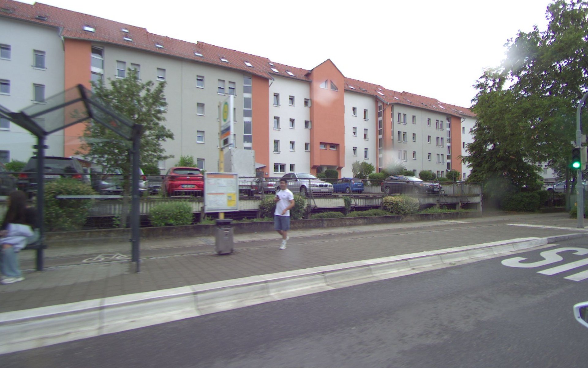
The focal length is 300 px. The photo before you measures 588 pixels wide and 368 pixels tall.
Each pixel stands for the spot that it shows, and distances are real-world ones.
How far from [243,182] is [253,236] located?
3.53 m

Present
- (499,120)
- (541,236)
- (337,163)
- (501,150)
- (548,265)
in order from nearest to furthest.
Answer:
(548,265)
(541,236)
(499,120)
(501,150)
(337,163)

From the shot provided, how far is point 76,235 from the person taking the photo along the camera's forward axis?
8.78 m

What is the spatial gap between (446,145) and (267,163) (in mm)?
34545

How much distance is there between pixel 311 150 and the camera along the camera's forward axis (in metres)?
37.4

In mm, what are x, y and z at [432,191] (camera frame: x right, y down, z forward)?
(8966, 355, 19812)

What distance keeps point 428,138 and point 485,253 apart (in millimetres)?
45751

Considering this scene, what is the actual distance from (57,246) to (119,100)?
4795 millimetres

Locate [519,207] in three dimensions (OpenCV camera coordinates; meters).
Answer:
(18.05, 1.61, 24.38)

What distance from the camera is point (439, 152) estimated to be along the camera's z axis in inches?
1968

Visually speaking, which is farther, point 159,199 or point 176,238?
point 159,199

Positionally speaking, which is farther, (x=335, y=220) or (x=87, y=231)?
(x=335, y=220)

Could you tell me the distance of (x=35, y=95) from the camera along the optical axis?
970 inches

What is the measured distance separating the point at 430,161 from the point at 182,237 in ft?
153

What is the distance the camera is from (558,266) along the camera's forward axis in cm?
596

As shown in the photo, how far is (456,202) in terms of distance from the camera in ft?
68.9

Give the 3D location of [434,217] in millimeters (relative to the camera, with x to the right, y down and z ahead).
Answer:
(7873, 1693, 17215)

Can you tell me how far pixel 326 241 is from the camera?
325 inches

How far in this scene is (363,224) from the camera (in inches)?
539

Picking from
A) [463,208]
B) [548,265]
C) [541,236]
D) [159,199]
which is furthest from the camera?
[463,208]

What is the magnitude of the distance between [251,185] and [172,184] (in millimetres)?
3260

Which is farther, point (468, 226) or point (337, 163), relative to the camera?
point (337, 163)

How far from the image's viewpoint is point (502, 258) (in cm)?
647
